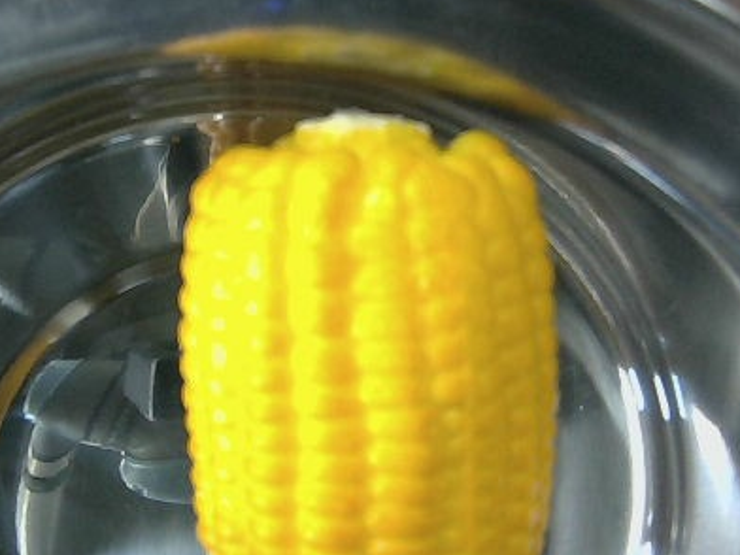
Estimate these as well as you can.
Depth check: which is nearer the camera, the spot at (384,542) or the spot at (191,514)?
The spot at (384,542)
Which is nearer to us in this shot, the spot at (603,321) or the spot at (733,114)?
The spot at (733,114)
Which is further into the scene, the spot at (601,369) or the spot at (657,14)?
The spot at (601,369)
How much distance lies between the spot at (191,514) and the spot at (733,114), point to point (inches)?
5.8 inches
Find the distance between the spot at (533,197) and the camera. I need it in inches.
4.8 inches
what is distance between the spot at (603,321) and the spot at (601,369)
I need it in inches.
0.5 inches
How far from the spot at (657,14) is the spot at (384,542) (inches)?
3.1 inches
